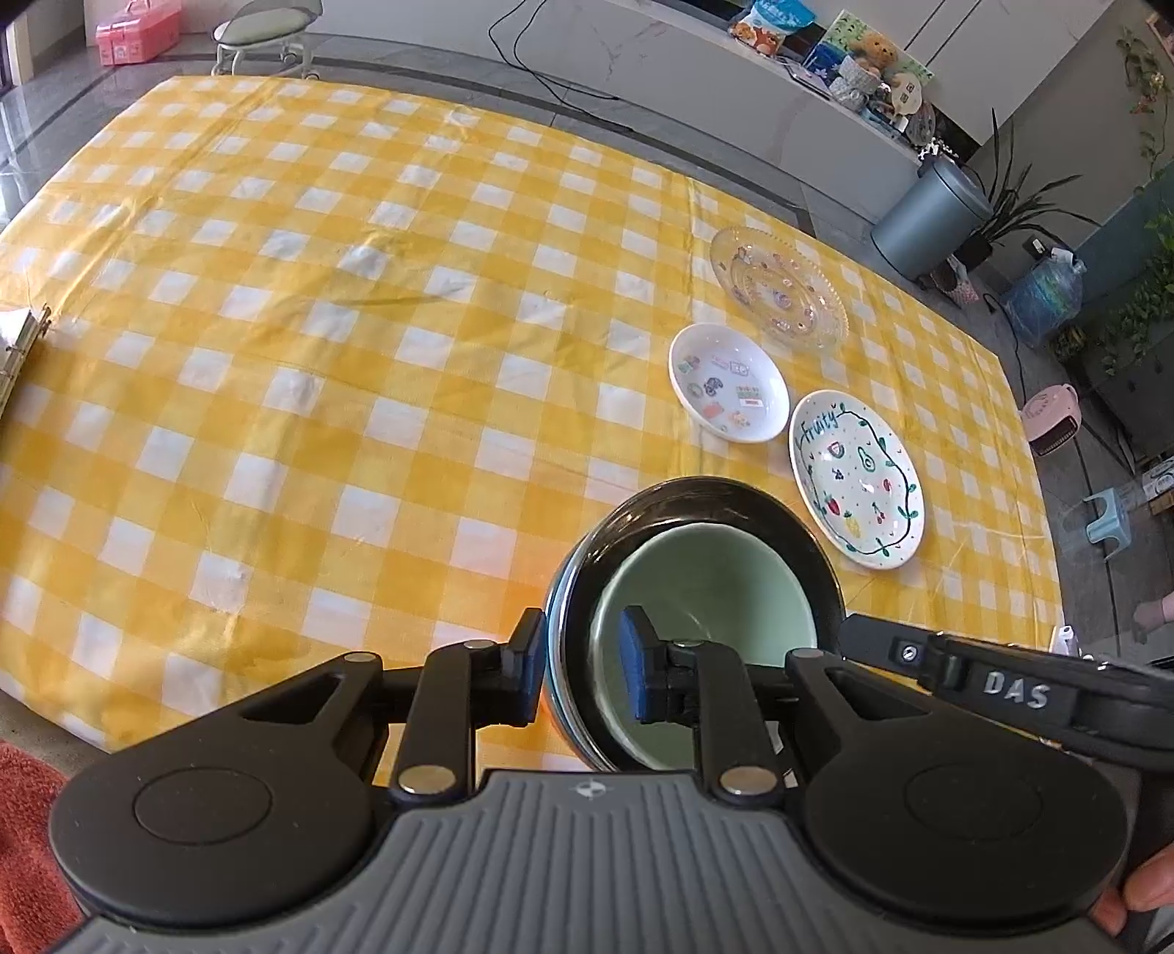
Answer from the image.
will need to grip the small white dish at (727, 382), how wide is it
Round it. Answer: about 10 centimetres
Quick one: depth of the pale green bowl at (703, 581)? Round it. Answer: about 20 centimetres
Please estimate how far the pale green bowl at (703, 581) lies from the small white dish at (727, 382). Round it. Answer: about 22 centimetres
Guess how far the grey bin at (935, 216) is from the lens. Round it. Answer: about 129 centimetres
